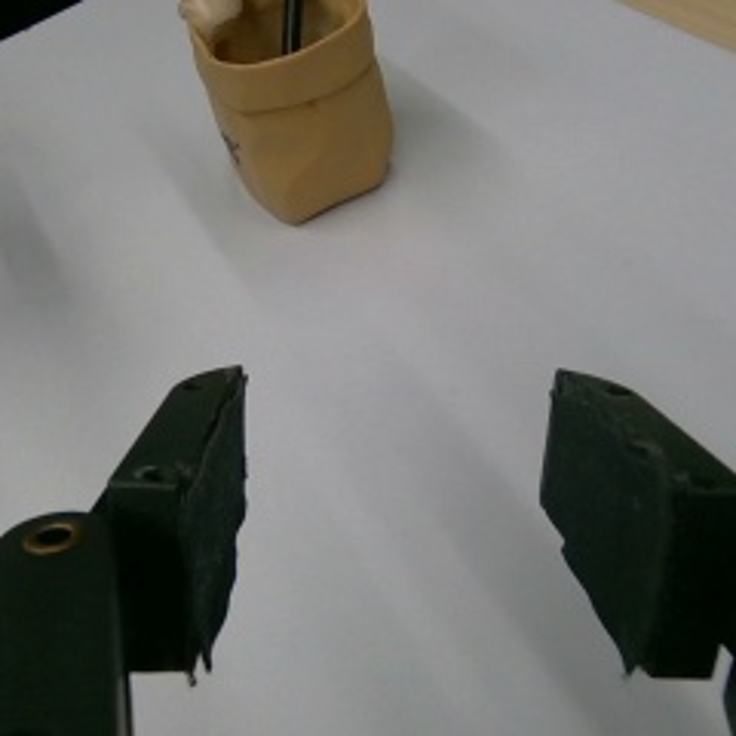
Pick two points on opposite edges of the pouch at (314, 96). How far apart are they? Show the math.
Physical size ≈ 6.5 cm
Opposite edges: (216, 117), (381, 83)
Apparent size = sqrt((381 - 216)^2 + (117 - 83)^2) = 168 px
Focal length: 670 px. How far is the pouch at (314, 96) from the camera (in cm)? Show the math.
Distance from the camera = focal length * physical size / apparent size = 670 * 6.5 / 168 = 25.9 cm
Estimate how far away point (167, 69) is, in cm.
38.6
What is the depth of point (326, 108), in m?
0.245
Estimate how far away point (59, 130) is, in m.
0.376
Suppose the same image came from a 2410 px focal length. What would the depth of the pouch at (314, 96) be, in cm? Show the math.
Distance from the camera = focal length * physical size / apparent size = 2410 * 6.5 / 168 = 93.2 cm
